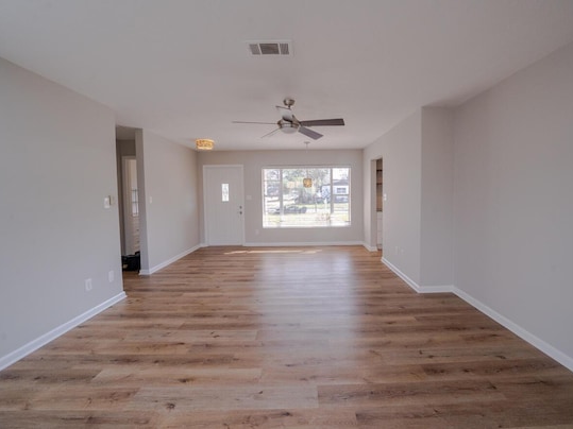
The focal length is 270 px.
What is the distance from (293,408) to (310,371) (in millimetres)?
378

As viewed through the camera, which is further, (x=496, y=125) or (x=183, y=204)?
(x=183, y=204)

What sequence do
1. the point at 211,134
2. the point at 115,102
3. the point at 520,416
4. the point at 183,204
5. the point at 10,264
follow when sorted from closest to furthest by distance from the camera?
the point at 520,416, the point at 10,264, the point at 115,102, the point at 211,134, the point at 183,204

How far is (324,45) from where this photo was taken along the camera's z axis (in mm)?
2049

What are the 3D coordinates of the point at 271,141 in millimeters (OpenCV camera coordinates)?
(-293, -1539, 5779)

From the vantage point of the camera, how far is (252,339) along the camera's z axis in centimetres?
261

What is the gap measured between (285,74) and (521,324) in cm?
324

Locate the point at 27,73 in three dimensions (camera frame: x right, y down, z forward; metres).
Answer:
(-2.30, -1.26, 2.59)

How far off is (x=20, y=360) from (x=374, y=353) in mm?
2993

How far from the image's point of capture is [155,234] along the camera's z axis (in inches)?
198

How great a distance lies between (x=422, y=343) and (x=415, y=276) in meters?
1.49

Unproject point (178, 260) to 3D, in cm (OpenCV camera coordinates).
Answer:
(-222, 96, 579)

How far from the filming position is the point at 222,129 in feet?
15.2

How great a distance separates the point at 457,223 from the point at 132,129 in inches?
205

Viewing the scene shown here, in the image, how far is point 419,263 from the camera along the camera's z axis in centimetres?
358

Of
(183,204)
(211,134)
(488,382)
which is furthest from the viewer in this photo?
(183,204)

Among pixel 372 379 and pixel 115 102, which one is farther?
pixel 115 102

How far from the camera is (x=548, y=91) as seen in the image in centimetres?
211

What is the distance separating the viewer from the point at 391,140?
15.3 ft

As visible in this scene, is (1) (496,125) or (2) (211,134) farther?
(2) (211,134)

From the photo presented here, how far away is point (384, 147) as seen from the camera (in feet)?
16.7

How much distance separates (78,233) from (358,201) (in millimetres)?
5626

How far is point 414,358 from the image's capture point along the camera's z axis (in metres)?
2.18
